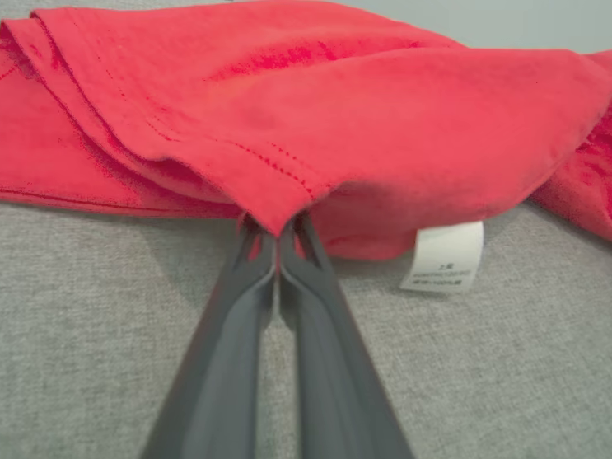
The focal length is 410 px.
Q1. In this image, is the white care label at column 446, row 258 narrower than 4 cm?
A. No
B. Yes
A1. B

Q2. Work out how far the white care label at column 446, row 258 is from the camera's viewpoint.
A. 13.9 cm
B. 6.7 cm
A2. A

